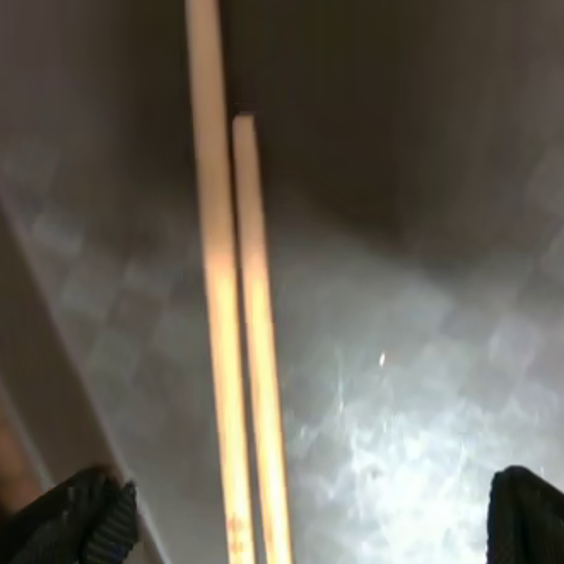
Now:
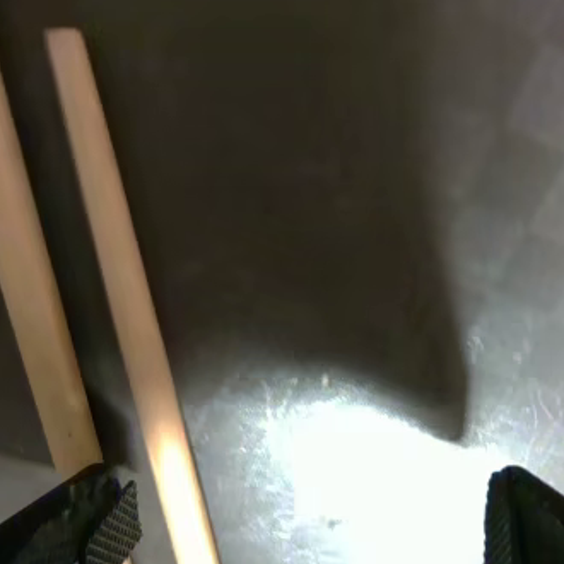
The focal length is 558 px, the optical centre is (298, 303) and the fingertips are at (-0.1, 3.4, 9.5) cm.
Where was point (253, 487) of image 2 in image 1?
[323, 436]
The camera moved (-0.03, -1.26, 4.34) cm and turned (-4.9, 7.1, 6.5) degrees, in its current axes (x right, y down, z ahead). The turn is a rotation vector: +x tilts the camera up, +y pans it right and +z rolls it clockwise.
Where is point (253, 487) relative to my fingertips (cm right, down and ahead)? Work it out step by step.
In image 1: (323, 436)
Lens distortion: small
Corrected for the turn = (323, 436) rotated by (4.9, -7.1, -6.5) degrees = (266, 387)
Disparity in y = 387 − 487 = -100 px
Pixels from centre = 387 − 303 = 84 px
Depth = (focal length × move down − pixels from centre × move ahead) ÷ disparity = (558 × (-1.26) − 84 × 4.34) ÷ (-100) = (-703.08 − 364.56) ÷ (-100) = -1067.64 ÷ (-100) = 10.7 cm
Right of the camera = (x − centre x) × depth ÷ focal length = (253 − 298) × 10.7 ÷ 558 = -0.9 cm
Down from the camera = (y − centre y) × depth ÷ focal length = (487 − 303) × 10.7 ÷ 558 = 3.5 cm
Offset = (right, down, depth) − fingertips = (-0.9, 3.5, 10.7) − (-0.1, 3.4, 9.5) = (-0.8, 0.1, 1.2) cm
If I closed now, would that point be between the fingertips? maybe
